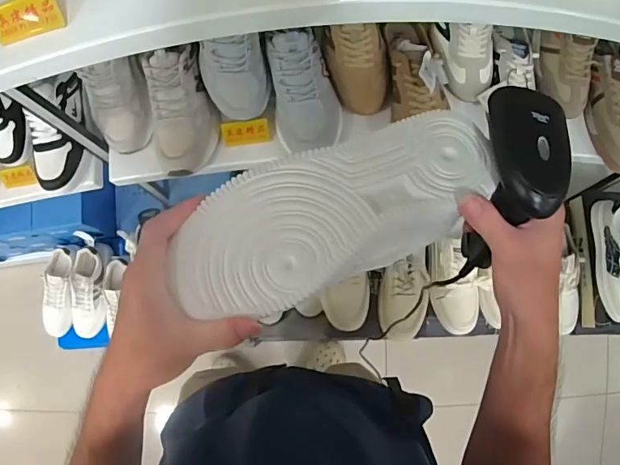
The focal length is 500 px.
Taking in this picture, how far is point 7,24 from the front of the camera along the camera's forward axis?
38.5cm

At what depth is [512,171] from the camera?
12.93 inches

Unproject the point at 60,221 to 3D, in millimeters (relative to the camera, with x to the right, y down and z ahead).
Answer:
(-627, -47, 1162)

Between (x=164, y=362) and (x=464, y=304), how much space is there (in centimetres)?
77.7

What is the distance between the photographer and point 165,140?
2.420ft

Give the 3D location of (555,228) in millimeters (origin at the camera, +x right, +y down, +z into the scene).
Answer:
(192, -12, 354)

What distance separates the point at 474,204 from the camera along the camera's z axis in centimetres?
34.2

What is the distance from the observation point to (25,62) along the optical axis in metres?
0.408

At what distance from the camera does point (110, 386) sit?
33.4 centimetres

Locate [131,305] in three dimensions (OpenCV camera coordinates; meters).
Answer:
(-0.129, 0.052, 0.342)

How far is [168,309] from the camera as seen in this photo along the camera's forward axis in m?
0.340

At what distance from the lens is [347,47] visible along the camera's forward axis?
2.330ft

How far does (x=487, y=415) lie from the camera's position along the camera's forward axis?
0.409 m
